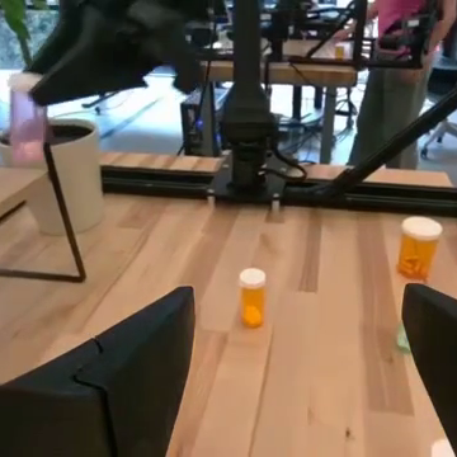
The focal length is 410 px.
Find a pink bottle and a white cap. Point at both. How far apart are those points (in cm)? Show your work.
Pink bottle: at (29, 114), depth ≈ 29.8 cm
White cap: at (422, 227), depth ≈ 49.2 cm
Gap across the image ≈ 37.0 cm
Depth gap = 49.2 − 29.8 = 19.4 cm
Total distance = √(gap across the image² + depth gap²) = √(37.0² + 19.4²) = 41.8 cm
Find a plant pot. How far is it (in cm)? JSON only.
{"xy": [74, 145], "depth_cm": 54.4}
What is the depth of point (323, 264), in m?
0.540
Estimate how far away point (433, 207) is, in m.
0.650
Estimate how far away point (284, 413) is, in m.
0.352
